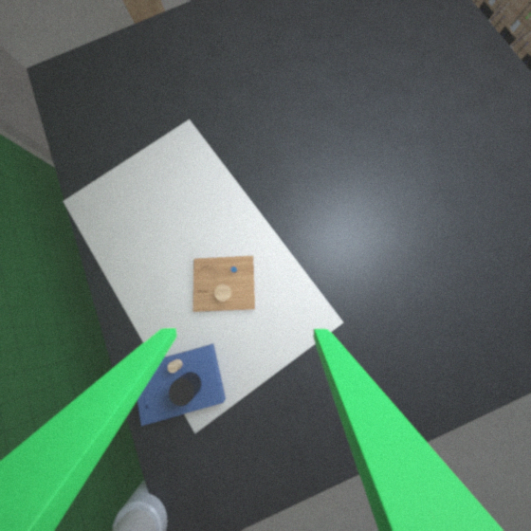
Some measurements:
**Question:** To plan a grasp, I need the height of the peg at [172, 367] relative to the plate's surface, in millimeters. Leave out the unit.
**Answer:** 19

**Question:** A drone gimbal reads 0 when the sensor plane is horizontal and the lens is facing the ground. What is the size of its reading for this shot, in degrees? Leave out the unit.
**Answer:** 10

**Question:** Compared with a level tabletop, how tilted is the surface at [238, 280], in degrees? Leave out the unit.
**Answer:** 0

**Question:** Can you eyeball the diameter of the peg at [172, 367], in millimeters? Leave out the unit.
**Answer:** 19

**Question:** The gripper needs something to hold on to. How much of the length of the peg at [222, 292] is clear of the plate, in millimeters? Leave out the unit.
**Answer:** 10

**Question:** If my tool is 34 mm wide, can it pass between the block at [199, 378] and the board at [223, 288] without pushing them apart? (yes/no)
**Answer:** yes

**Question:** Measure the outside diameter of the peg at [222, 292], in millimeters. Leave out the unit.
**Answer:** 34

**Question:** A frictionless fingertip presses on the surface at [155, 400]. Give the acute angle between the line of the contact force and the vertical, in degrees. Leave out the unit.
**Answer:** 0

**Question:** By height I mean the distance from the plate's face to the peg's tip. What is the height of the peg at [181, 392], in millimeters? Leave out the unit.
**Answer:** 38

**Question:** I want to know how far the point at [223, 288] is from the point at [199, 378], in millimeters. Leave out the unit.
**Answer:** 174

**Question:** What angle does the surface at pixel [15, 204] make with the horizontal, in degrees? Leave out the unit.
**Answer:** 90

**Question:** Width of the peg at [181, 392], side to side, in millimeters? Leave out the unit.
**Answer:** 45

